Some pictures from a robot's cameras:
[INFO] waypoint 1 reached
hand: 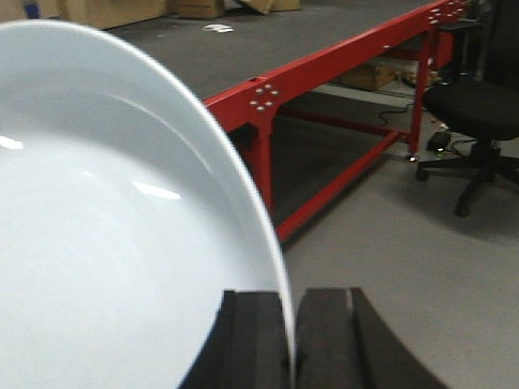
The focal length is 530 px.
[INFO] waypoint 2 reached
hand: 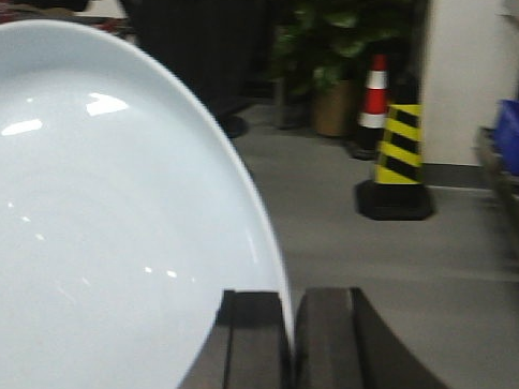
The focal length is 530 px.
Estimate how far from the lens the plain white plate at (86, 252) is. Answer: About 18 cm.
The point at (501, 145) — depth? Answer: About 186 cm.
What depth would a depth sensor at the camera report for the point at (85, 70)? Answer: About 18 cm.
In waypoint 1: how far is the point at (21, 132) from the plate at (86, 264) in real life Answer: About 5 cm.
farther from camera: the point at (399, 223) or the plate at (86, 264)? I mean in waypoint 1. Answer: The point at (399, 223).
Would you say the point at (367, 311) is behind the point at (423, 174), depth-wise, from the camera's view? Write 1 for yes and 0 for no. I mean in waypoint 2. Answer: 0
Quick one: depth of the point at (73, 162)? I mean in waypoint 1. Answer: About 18 cm.
